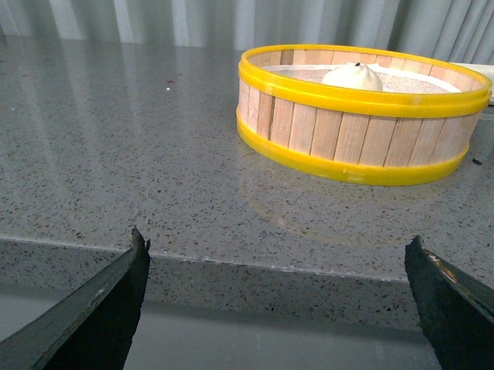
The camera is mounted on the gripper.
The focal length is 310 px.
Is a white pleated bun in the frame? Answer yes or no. yes
